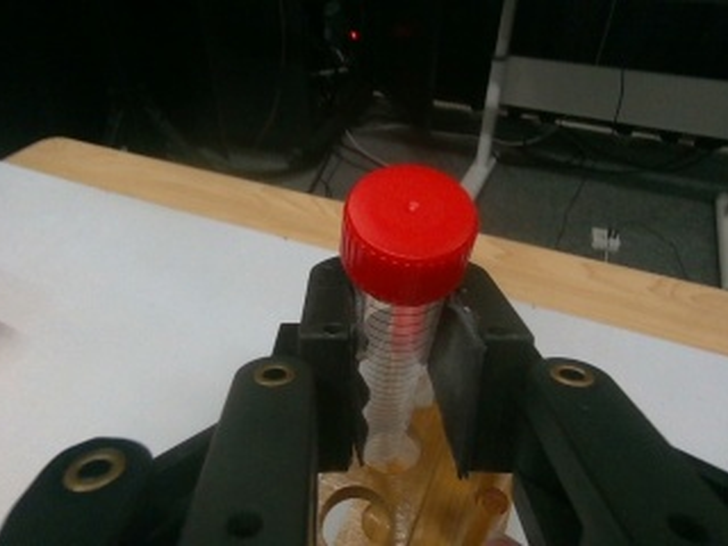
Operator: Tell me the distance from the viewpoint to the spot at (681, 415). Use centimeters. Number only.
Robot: 28.6
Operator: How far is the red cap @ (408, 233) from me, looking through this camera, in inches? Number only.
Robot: 2.9
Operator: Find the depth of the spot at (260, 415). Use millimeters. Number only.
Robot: 62
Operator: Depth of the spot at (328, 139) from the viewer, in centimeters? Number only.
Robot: 180.6
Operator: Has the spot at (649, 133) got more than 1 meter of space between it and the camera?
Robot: yes
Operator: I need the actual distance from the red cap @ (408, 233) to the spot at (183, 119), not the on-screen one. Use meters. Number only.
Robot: 1.660
